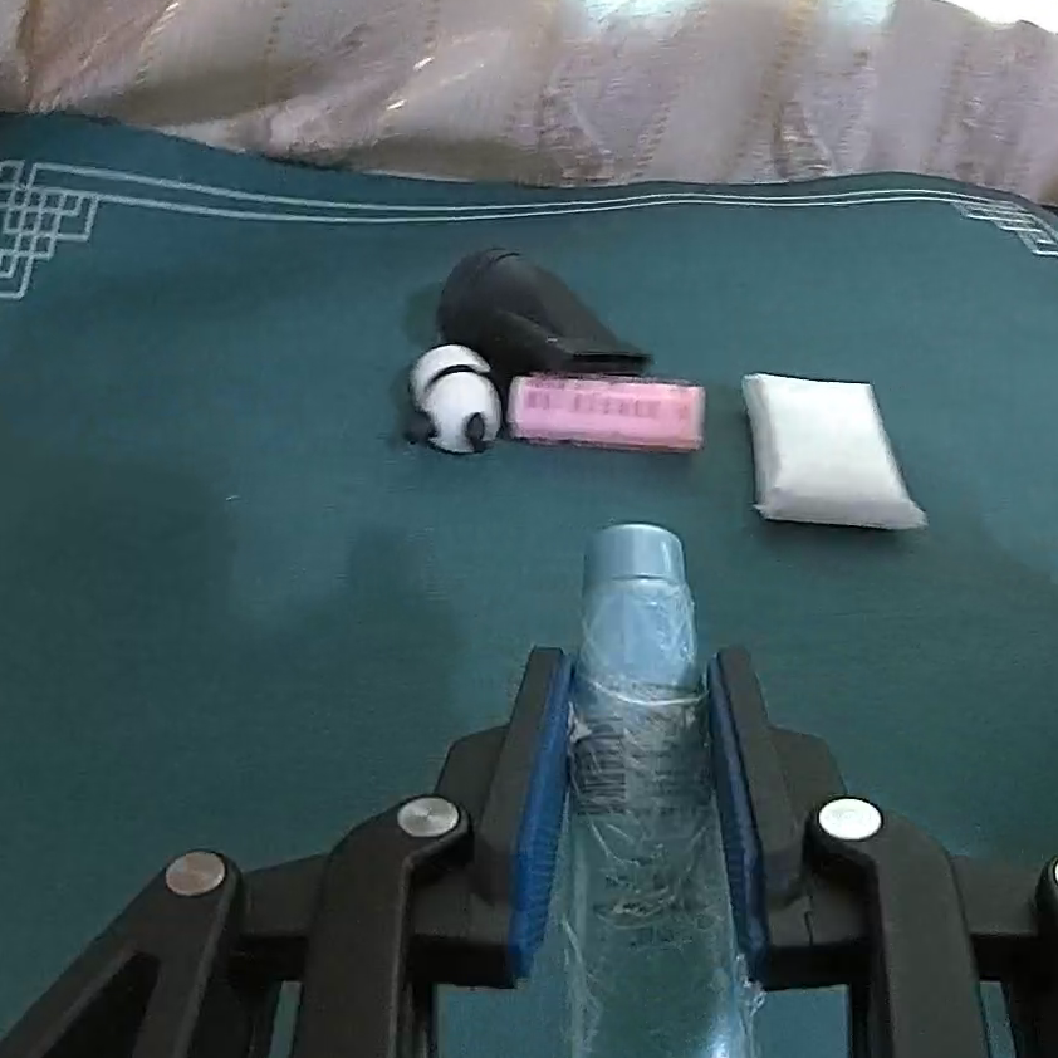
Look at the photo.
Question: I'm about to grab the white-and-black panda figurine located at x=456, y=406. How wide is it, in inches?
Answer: around 1.4 in

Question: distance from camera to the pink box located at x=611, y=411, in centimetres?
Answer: around 28.7 cm

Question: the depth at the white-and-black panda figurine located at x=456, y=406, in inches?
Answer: around 11.0 in

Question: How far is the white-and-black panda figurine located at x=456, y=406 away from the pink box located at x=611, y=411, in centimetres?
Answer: around 5.7 cm

